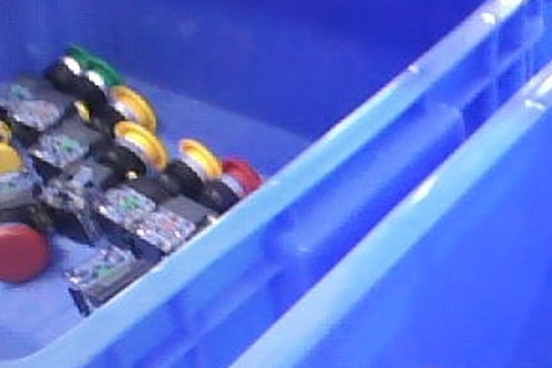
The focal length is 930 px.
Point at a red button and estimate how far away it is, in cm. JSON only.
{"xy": [16, 251], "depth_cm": 53.7}
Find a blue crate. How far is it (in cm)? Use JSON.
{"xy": [331, 55], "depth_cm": 56.2}
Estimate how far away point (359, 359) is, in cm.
29.4
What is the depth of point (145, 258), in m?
0.53
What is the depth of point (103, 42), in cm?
68.8
